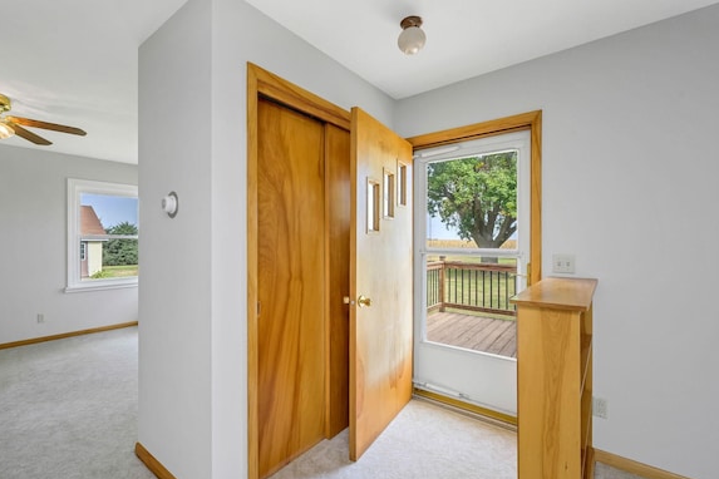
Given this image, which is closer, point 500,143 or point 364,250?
point 364,250

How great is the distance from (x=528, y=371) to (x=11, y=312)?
17.7 ft

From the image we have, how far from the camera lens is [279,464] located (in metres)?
1.79

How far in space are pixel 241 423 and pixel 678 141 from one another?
8.33ft

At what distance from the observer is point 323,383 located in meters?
2.10

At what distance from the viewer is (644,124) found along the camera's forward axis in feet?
5.97

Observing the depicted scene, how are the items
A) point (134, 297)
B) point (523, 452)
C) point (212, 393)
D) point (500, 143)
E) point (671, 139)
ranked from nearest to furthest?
1. point (523, 452)
2. point (212, 393)
3. point (671, 139)
4. point (500, 143)
5. point (134, 297)

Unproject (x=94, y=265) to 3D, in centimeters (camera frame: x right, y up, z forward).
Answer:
(-372, -36, 457)

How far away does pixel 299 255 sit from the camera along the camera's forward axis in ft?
6.39

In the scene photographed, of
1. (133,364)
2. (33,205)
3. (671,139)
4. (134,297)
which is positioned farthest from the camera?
(134,297)

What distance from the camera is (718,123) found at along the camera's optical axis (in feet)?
5.45

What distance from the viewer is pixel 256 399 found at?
5.19ft

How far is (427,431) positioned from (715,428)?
142cm

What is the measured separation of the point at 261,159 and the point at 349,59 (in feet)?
2.99

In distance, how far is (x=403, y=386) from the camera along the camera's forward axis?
8.04ft

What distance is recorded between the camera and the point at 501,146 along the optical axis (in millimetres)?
2333

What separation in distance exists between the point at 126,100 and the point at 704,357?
411cm

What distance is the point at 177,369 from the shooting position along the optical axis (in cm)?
159

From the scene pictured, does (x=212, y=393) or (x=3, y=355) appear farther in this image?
(x=3, y=355)

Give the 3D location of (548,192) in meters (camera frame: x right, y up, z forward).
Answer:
(1.15, 0.28, 2.09)

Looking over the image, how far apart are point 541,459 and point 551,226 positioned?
4.59 feet

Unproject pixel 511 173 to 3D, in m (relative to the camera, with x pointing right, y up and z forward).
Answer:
(1.04, 0.45, 2.35)

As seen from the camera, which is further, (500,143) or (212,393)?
(500,143)
